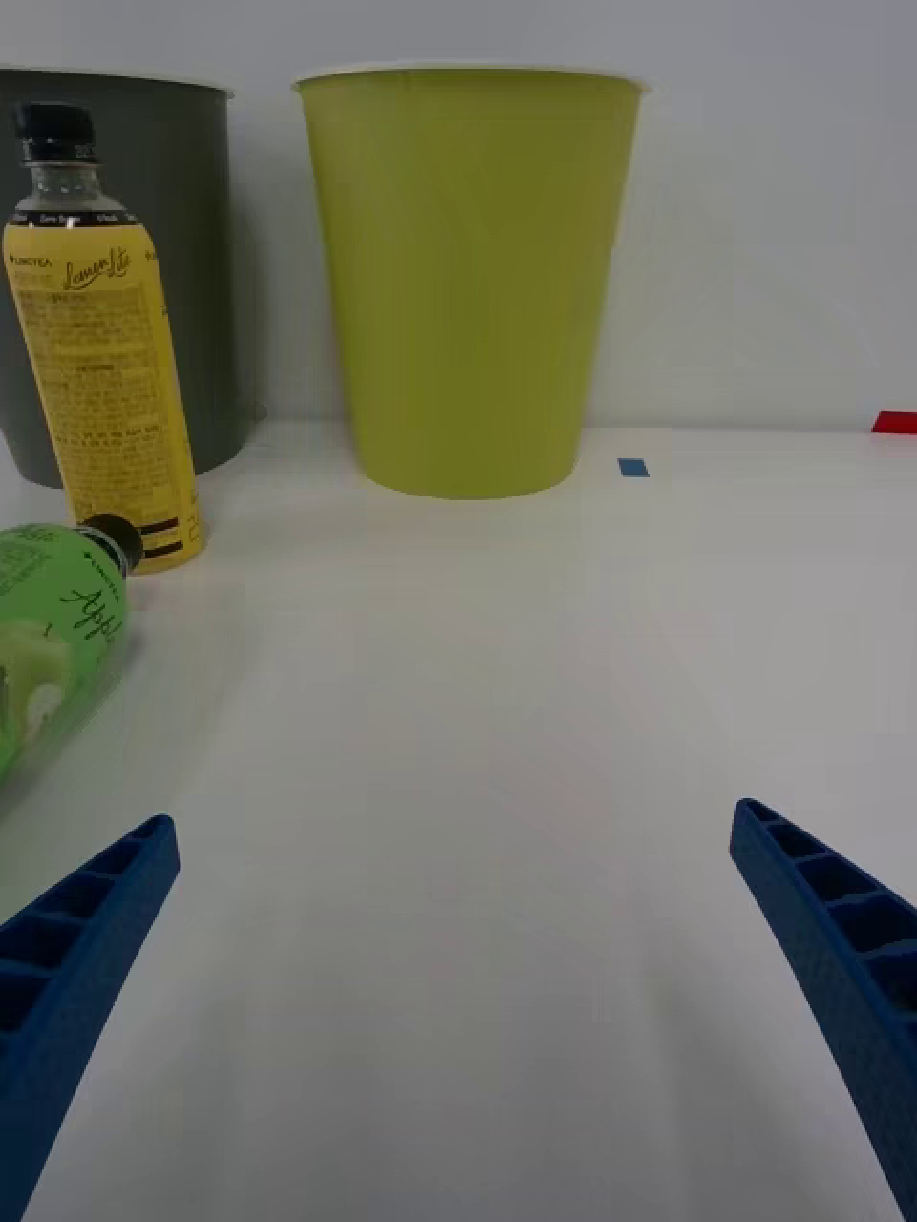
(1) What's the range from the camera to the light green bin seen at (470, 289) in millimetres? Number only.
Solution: 412
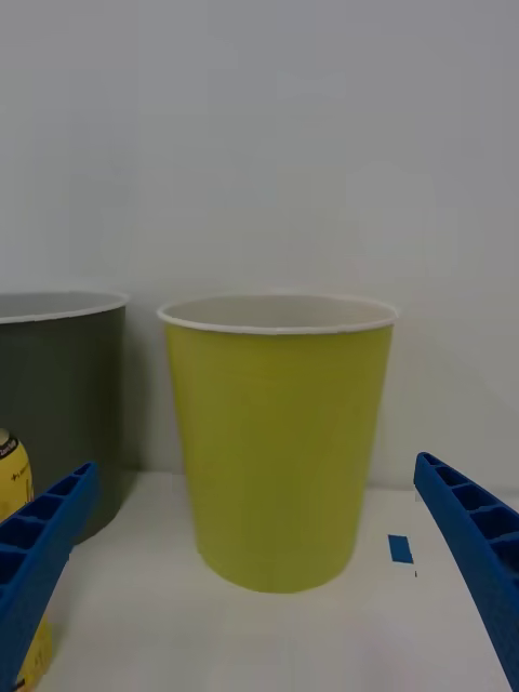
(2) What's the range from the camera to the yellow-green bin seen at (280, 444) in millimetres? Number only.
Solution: 307
